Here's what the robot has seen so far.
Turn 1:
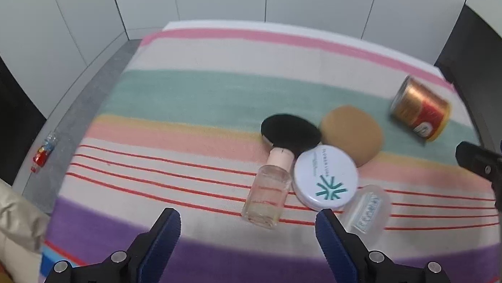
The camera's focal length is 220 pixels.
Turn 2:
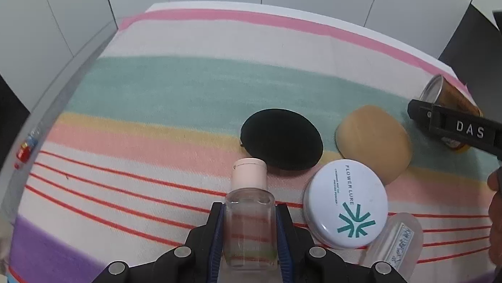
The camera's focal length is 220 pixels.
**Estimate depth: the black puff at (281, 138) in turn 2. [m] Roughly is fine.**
The black puff at (281, 138) in turn 2 sits about 0.15m away.

